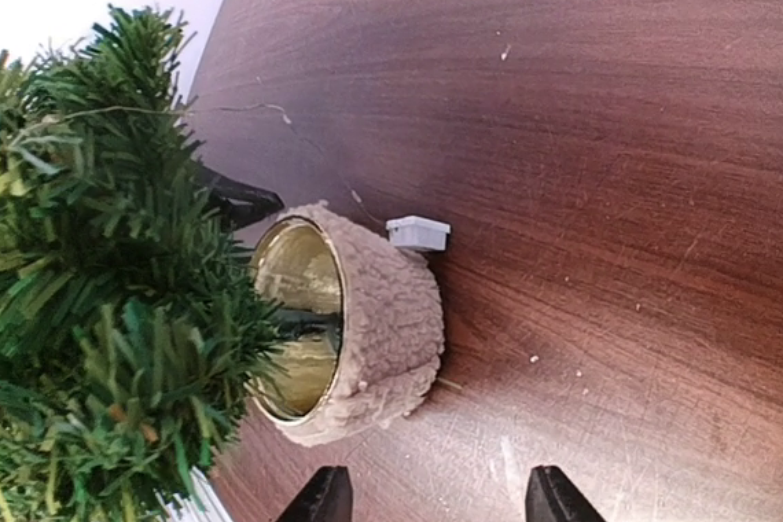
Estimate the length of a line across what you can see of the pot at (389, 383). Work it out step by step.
Physical size ≈ 9.4 cm
Edges: (348, 220), (348, 434)
Apparent size = 434 − 220 = 214 px
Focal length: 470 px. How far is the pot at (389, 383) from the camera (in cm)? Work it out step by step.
Distance from the camera = focal length × physical size ÷ apparent size = 470 × 9.4 ÷ 214 = 20.6 cm
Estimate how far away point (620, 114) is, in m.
0.18
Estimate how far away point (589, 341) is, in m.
0.18
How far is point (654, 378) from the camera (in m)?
0.16
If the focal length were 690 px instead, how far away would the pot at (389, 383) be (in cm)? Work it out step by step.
Distance from the camera = focal length × physical size ÷ apparent size = 690 × 9.4 ÷ 214 = 30.3 cm
